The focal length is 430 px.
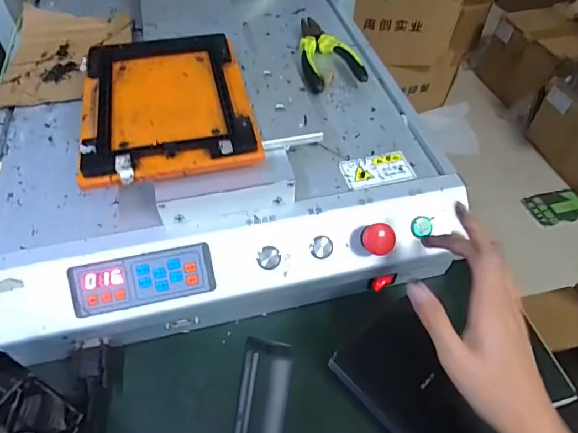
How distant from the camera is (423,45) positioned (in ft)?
5.141

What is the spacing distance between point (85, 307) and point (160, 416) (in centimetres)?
13.1

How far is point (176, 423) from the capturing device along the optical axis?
1.317 ft

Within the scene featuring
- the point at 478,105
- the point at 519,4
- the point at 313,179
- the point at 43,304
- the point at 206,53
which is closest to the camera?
the point at 43,304

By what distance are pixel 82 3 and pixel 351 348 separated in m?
0.617

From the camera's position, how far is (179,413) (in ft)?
1.333

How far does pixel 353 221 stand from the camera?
0.398 m

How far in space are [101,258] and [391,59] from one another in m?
1.526

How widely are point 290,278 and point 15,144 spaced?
315mm

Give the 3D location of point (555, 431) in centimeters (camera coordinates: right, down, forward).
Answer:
(17.6, 14.2, 28.2)

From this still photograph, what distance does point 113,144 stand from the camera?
36.6cm

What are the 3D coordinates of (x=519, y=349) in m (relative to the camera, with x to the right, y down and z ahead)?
(0.160, 0.092, 0.296)

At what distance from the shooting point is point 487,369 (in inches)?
11.40

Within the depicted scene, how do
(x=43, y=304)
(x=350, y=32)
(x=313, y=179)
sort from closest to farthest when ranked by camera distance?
1. (x=43, y=304)
2. (x=313, y=179)
3. (x=350, y=32)

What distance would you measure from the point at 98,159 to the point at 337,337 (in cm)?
27.7

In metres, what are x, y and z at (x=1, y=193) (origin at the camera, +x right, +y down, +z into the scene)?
(-0.269, -0.022, 0.401)

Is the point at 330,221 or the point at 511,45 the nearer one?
the point at 330,221

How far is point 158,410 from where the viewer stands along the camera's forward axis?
405 millimetres

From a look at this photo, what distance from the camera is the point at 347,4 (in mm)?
651

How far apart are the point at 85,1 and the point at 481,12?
6.036 ft

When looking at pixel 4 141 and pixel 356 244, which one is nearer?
pixel 356 244

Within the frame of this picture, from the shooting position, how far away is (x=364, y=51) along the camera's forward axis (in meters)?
0.560

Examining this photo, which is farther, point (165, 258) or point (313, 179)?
point (313, 179)
